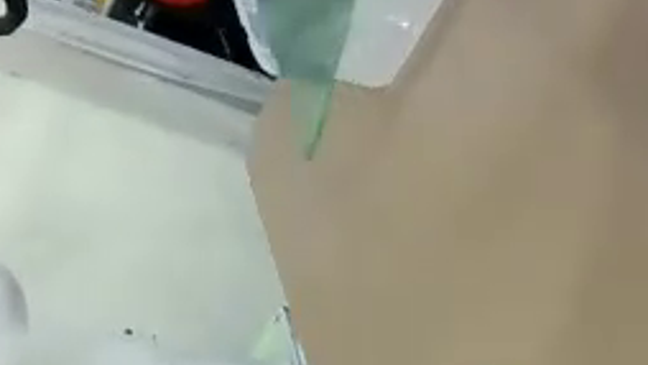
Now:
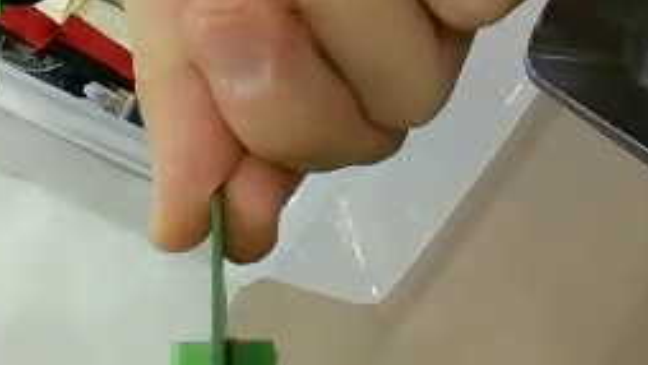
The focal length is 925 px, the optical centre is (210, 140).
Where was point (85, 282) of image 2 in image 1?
[89, 168]
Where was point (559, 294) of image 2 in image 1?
[536, 37]
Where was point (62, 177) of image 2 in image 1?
[58, 72]
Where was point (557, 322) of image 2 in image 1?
[537, 57]
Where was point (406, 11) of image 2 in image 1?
out of view
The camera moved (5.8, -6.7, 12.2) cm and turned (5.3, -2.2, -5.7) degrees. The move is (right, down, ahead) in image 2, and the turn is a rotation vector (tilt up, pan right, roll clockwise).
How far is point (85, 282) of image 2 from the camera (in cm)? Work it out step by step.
Match in image 1: (89, 168)
Lens distortion: small
Without the rotation = (89, 168) rotated by (-5.3, 2.2, 5.7) degrees = (118, 243)
Parallax in y = 243 - 282 = -39 px
Pixels from centre = 243 - 140 = 103 px
Depth = (focal length * move down - pixels from centre * move ahead) / parallax = (925 * (-6.7) - 103 * 12.2) / (-39) = (-6197.5 - 1256.6) / (-39) = -7454.1 / (-39) = 191.1 cm
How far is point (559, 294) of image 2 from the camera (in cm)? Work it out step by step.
Match in image 1: (536, 37)
Lens distortion: too large to triangulate
Estimated depth ≈ 42.4 cm
